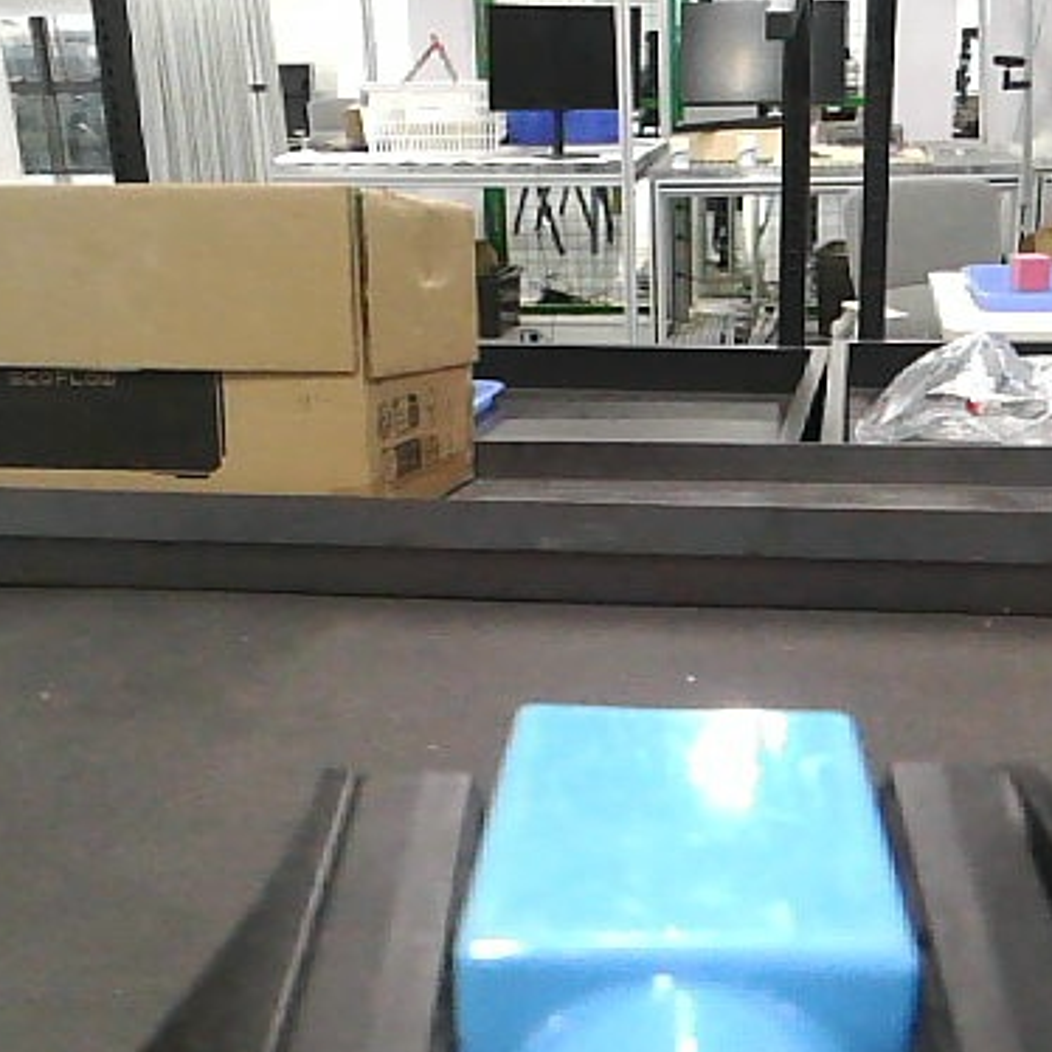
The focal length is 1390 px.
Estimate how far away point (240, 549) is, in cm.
100.5
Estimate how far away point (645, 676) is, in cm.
87.3
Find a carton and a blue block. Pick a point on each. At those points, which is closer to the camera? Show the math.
Carton: at (122, 338), depth ≈ 99.0 cm
Blue block: at (690, 957), depth ≈ 8.6 cm
Depths: 8.6 < 99.0
Answer: blue block
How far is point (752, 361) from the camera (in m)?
1.787
